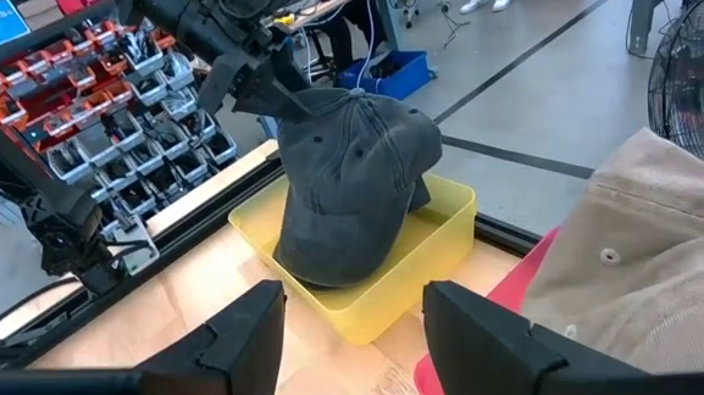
| the tan hat offset from gripper (L/R) | Right by 14 centimetres |
| the pink bin near (506, 294) offset from gripper (L/R) | Right by 13 centimetres |
| the yellow bin near (360, 309) offset from gripper (L/R) | Right by 3 centimetres |
